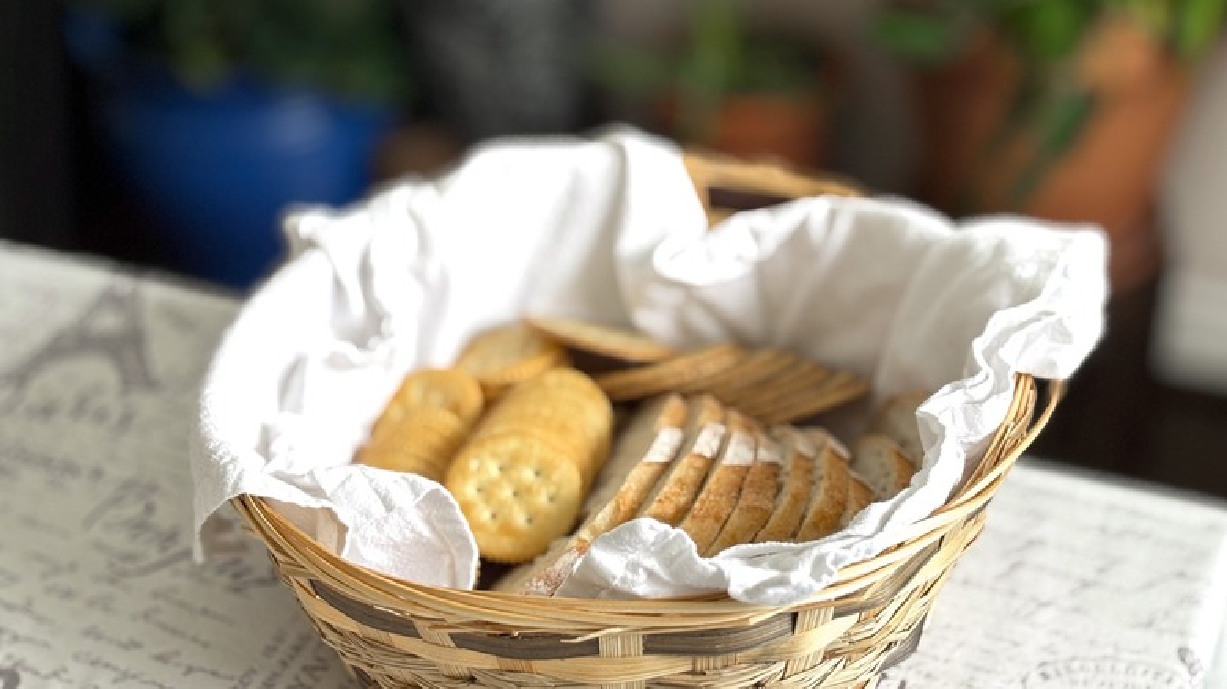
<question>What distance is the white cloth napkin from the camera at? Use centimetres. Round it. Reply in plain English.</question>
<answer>From the lens, the white cloth napkin is about 85cm away.</answer>
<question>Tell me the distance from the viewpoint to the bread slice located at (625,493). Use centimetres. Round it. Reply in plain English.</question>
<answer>The bread slice located at (625,493) is at a depth of 74cm.</answer>
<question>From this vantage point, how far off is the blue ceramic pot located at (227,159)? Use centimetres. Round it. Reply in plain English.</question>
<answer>Measured from the camera, the blue ceramic pot located at (227,159) is 139cm away.</answer>
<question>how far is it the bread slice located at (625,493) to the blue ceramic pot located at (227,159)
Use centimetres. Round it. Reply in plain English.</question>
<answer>The Euclidean distance from the bread slice located at (625,493) to the blue ceramic pot located at (227,159) measures 73cm.</answer>
